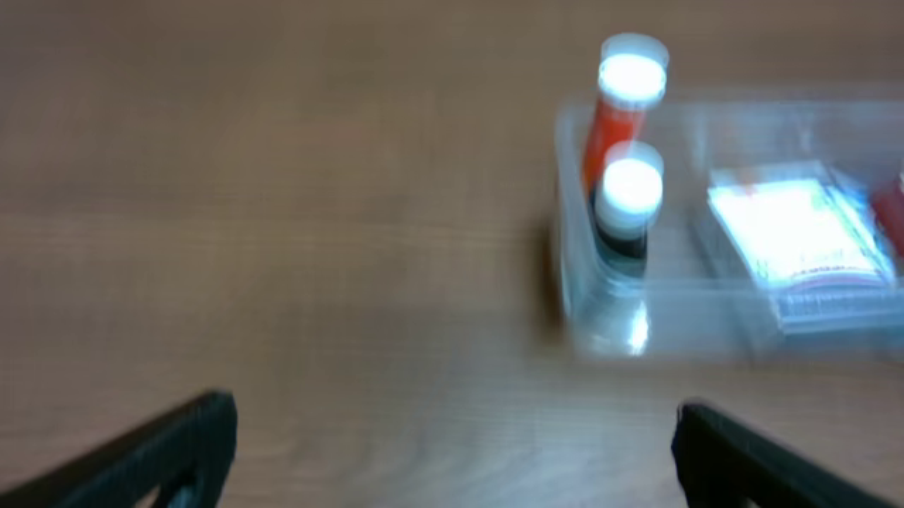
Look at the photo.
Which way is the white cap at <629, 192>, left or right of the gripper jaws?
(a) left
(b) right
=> (b) right
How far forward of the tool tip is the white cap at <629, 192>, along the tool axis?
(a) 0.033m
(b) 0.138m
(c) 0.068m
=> (b) 0.138m
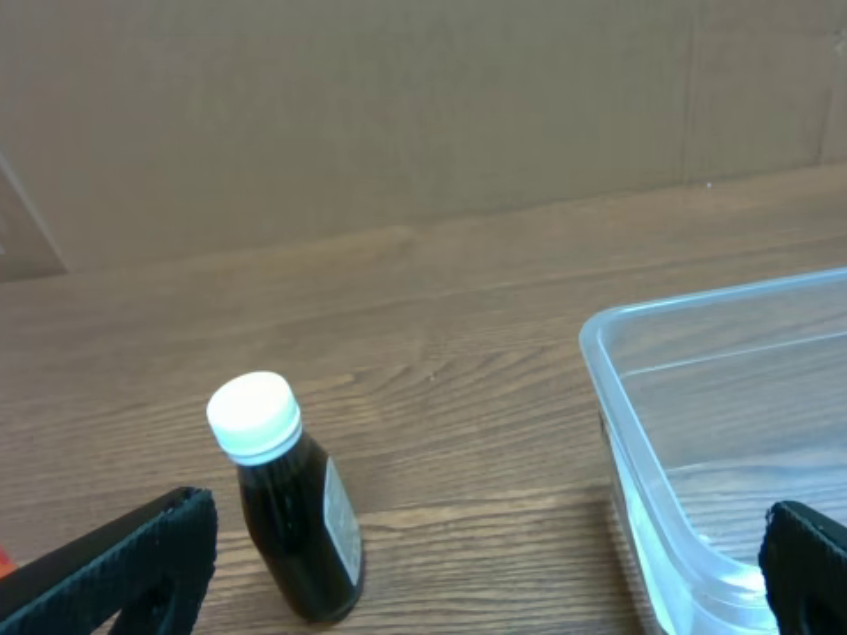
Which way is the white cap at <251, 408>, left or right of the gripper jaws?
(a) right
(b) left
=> (b) left
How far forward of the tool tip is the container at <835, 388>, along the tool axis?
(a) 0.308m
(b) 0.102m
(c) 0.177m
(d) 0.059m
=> (c) 0.177m
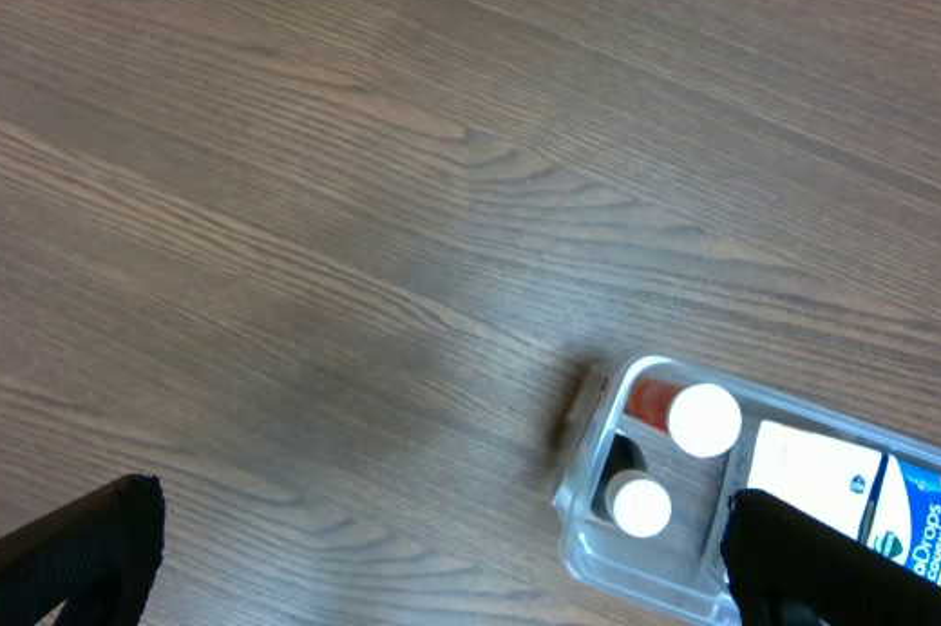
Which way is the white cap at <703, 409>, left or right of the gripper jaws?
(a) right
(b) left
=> (a) right
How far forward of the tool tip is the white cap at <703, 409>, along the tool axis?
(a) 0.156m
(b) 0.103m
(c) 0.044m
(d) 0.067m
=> (a) 0.156m
